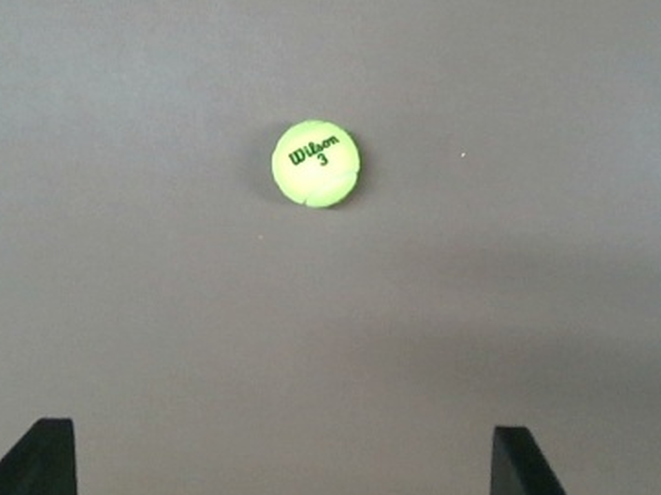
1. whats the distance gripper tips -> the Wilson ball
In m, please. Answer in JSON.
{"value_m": 0.383}
